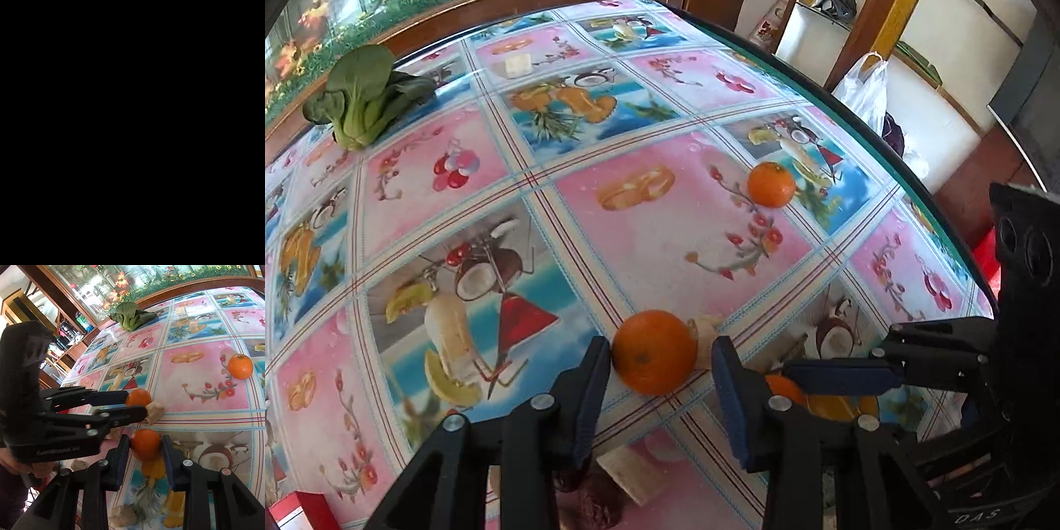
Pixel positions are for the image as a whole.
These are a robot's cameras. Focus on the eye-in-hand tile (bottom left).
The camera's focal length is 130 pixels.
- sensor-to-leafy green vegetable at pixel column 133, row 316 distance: 35.6 cm
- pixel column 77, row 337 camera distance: 140.5 cm
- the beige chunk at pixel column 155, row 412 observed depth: 14.7 cm
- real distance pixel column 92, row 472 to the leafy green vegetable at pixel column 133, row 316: 42.1 cm
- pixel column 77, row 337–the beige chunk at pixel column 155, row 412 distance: 164.8 cm
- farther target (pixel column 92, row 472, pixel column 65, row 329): pixel column 65, row 329
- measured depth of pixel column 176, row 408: 14.9 cm
